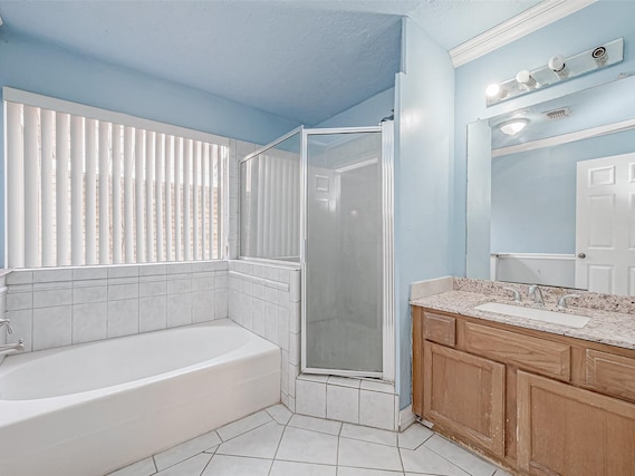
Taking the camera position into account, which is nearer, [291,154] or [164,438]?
[164,438]

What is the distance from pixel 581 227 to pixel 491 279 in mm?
559

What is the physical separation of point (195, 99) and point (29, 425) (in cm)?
245

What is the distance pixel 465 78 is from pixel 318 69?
1092mm

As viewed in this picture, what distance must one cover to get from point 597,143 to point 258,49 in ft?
7.05

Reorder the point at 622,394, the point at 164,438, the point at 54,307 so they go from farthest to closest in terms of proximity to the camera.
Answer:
the point at 54,307, the point at 164,438, the point at 622,394

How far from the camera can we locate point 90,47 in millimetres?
1990

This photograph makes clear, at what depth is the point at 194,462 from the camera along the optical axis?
1503 mm

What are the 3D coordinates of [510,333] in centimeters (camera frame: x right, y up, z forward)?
(93, -46, 141)

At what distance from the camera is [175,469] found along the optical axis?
145 centimetres

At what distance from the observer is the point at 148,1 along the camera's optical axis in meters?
1.62

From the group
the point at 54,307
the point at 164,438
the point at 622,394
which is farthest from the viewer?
the point at 54,307

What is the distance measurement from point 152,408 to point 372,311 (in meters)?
1.37

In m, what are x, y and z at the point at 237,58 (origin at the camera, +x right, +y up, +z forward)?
(-0.59, 1.32, 2.13)

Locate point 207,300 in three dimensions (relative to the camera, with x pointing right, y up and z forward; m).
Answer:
(-1.01, -0.57, 2.64)

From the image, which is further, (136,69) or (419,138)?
(136,69)

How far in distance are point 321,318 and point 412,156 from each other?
4.03ft

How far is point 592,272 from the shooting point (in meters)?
1.61

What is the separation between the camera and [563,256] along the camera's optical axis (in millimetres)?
1716

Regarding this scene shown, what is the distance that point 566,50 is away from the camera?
5.51 ft

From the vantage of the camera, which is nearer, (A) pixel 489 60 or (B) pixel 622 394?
(B) pixel 622 394

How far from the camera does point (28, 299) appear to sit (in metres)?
1.90

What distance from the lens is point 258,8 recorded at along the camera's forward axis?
66.3 inches
